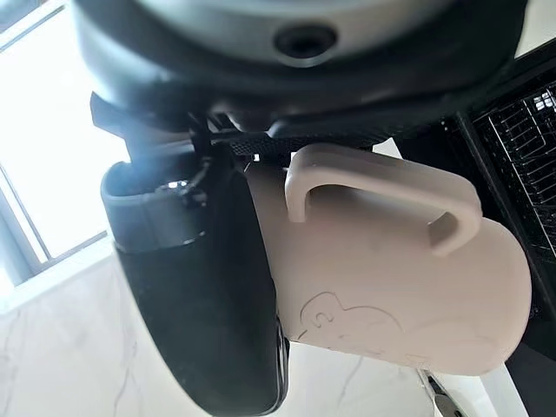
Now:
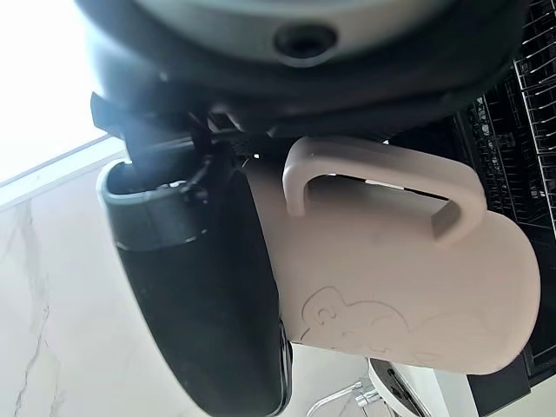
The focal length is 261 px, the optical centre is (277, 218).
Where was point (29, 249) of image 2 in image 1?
[122, 294]
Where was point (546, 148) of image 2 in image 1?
out of view
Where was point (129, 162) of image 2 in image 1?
on the gripper
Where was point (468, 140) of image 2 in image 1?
[508, 205]
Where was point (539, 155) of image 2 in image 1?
out of view
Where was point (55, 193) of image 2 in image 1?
hidden
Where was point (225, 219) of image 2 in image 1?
on the gripper
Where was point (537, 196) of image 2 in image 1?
out of view
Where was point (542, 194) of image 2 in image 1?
out of view
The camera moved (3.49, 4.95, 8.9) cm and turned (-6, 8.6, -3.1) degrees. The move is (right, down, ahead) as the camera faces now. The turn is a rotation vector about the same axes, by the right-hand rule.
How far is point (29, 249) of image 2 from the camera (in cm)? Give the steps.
Match in image 1: (122, 294)
Lens distortion: small
Without the rotation = (122, 294) rotated by (6, -8.6, 3.1) degrees = (65, 262)
Parallax in x = 65 - 29 = 36 px
Pixels from centre = 65 - 277 = -212 px
Depth = (focal length * move right - pixels from centre * move ahead) / parallax = (261 * 3.49 - (-212) * 8.9) / 36 = (910.89 - (-1886.8)) / 36 = 2797.69 / 36 = 77.7 cm
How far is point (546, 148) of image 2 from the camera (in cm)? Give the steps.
Match in image 1: out of view, so can't triangulate
Estimated depth ≈ 31.7 cm
